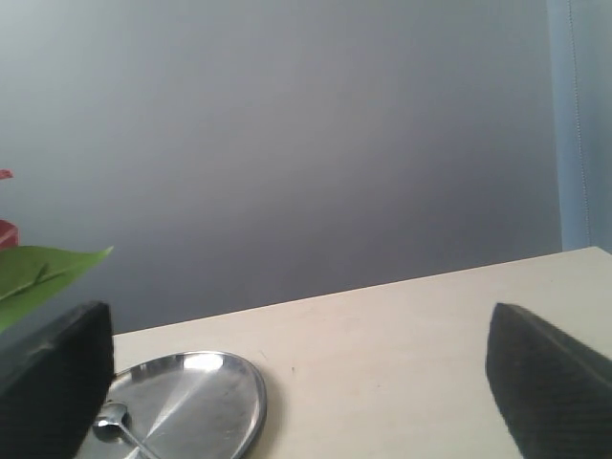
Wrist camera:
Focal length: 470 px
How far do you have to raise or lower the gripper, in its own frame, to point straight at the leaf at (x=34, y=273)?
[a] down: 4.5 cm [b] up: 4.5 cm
a
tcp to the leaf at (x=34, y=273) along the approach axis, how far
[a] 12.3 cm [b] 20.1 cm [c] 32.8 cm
a
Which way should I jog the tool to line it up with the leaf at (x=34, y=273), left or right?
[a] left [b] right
a
